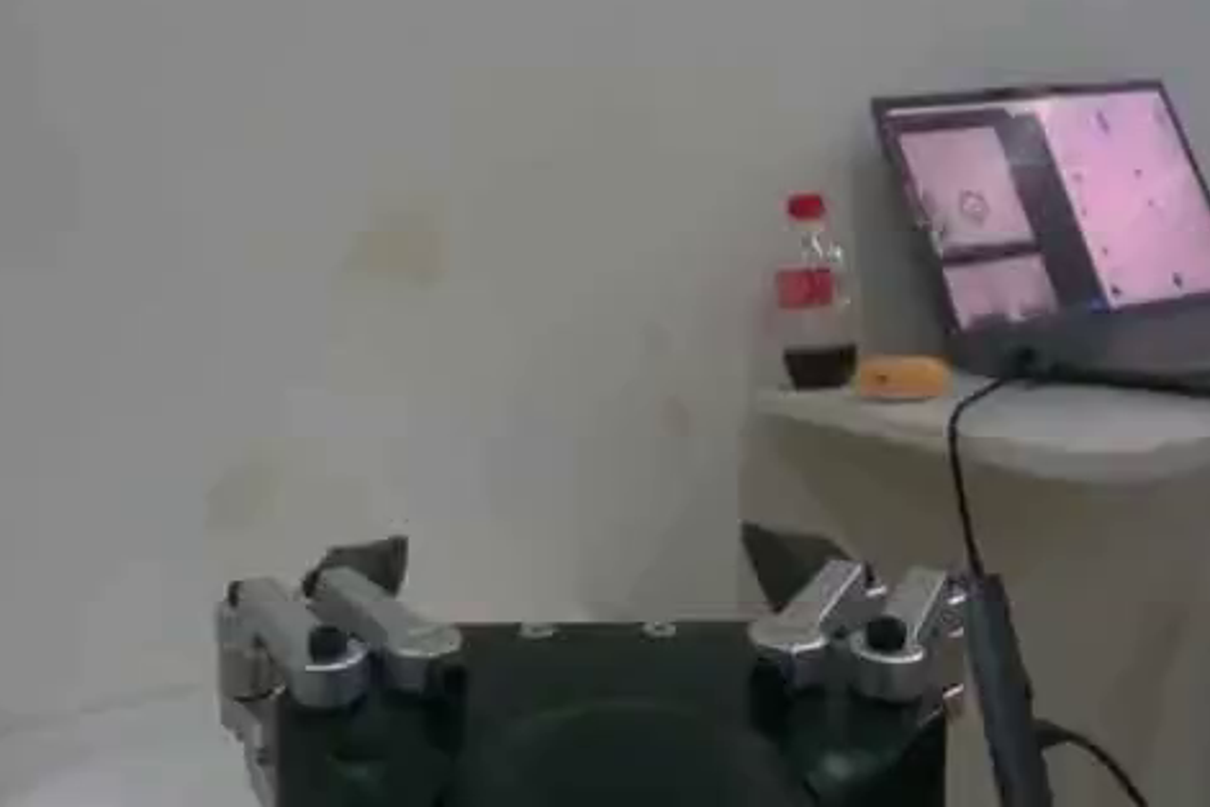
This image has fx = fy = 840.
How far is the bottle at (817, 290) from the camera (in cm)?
71.0
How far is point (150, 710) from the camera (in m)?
0.616
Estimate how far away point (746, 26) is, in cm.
77.3
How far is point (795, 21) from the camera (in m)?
0.787
